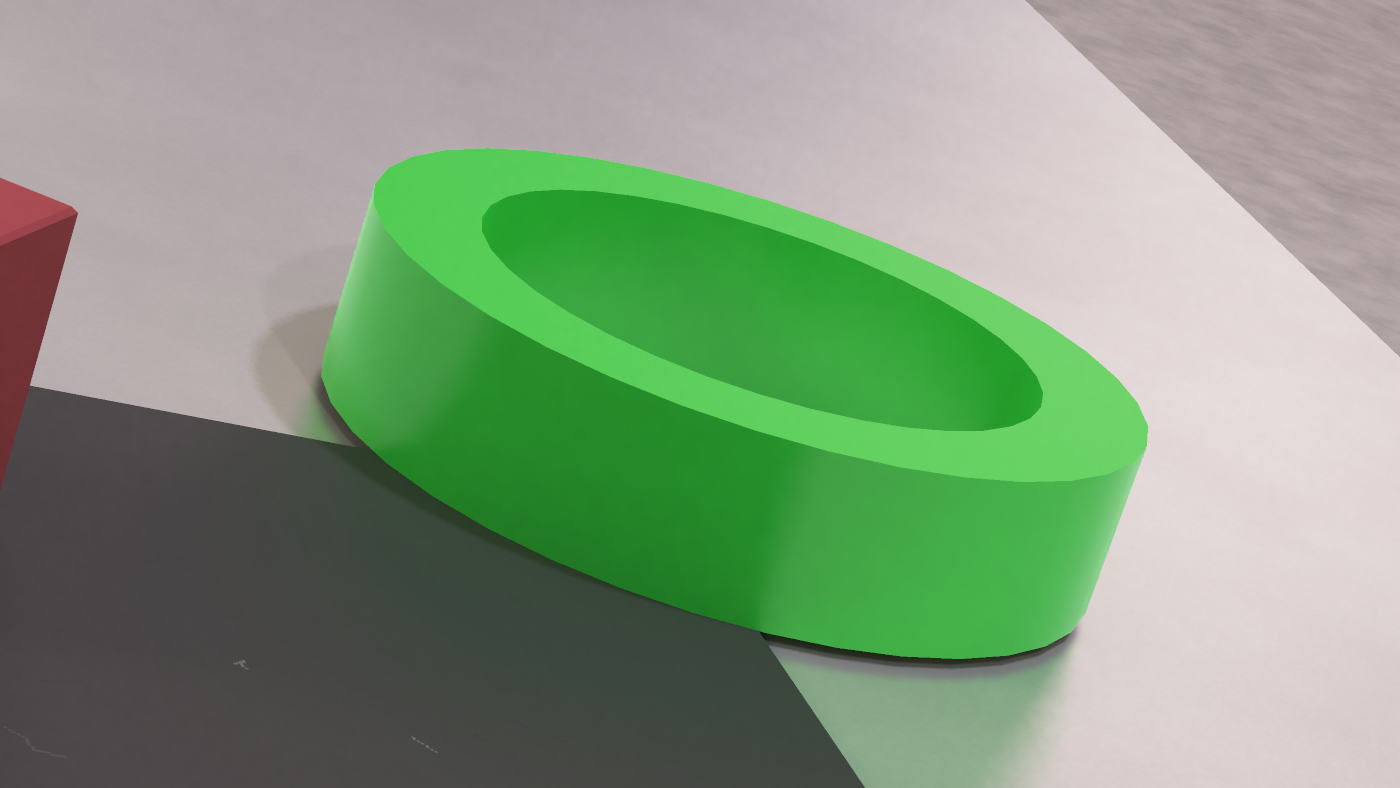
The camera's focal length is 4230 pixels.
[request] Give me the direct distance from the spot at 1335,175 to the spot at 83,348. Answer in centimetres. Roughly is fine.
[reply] 343 cm
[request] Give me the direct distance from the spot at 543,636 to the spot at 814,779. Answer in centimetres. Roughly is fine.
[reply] 4 cm
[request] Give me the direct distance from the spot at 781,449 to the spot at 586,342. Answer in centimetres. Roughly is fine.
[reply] 3 cm
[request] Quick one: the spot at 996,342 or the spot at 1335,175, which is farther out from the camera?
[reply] the spot at 1335,175
